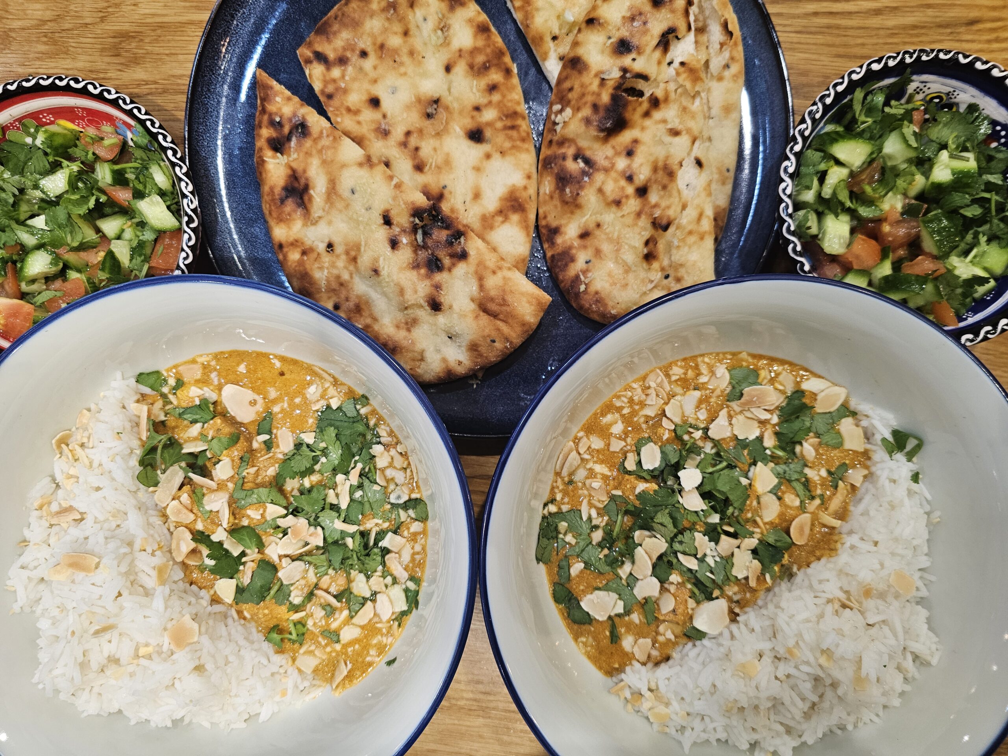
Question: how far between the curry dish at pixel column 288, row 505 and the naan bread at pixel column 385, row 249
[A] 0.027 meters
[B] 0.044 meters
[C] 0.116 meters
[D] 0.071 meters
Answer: C

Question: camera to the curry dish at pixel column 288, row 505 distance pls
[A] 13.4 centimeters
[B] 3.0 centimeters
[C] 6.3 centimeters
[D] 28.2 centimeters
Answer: D

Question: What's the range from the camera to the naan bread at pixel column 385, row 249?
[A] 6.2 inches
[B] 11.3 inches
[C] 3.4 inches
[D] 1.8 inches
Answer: B

